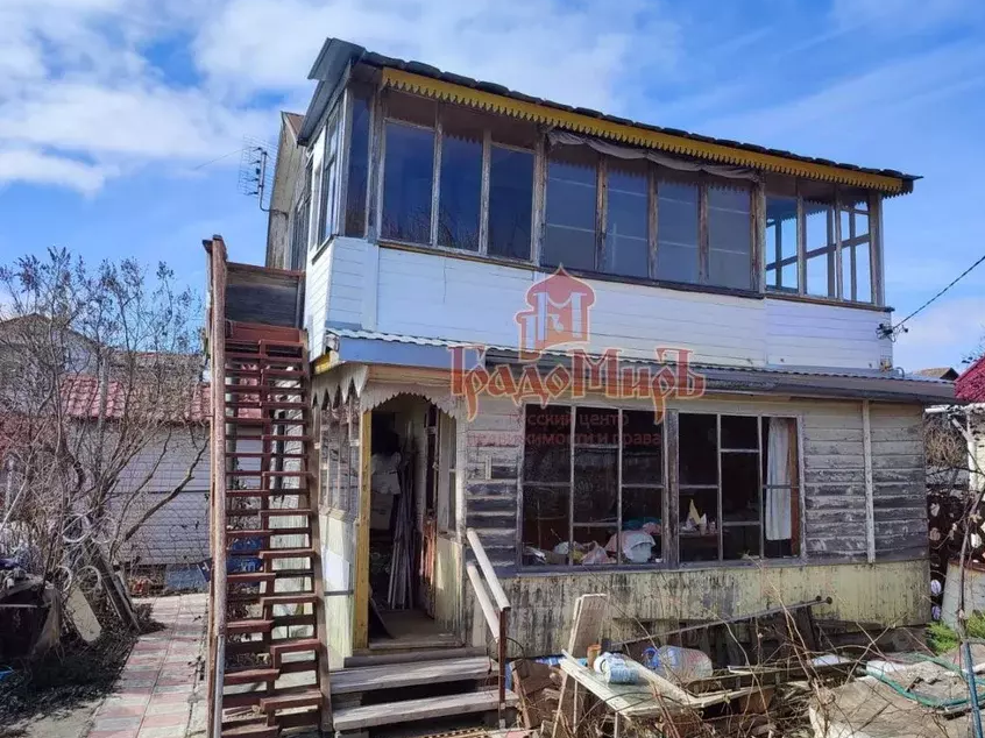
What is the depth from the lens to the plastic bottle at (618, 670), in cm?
508.6
